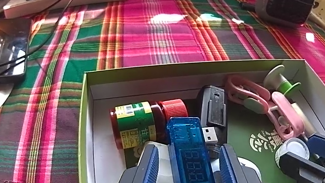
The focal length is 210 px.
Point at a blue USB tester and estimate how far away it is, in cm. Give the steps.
Location: (191, 164)
Opposite edges: (171, 160), (208, 153)
Apparent size = sqrt((208 - 171)**2 + (160 - 153)**2) = 38 px
True size ~ 2.4 cm
Distance = focal length * true size / apparent size = 210 * 2.4 / 38 = 13.3 cm
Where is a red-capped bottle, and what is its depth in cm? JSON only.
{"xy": [137, 124], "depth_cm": 14.0}
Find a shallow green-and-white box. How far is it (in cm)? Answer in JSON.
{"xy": [83, 123], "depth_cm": 13.4}
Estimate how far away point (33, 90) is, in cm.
17.8
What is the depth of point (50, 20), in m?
0.271
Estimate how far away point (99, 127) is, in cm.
16.5
